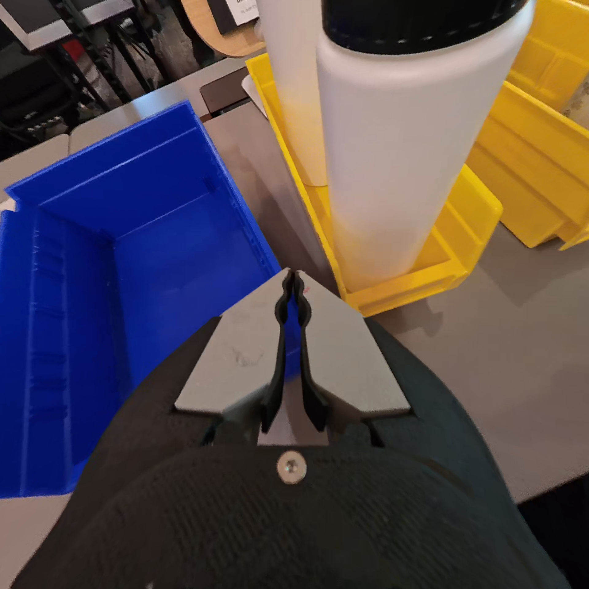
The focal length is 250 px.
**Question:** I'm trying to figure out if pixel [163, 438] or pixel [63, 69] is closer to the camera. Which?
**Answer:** Pixel [163, 438]

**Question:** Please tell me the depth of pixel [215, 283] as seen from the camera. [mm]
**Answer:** 284 mm

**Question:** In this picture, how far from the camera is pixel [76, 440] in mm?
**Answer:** 197 mm

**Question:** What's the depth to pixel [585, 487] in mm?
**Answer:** 245 mm

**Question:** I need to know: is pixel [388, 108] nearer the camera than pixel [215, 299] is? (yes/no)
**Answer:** Yes

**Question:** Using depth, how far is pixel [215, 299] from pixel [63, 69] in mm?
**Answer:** 1990 mm

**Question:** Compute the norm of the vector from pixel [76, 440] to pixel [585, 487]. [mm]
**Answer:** 471 mm

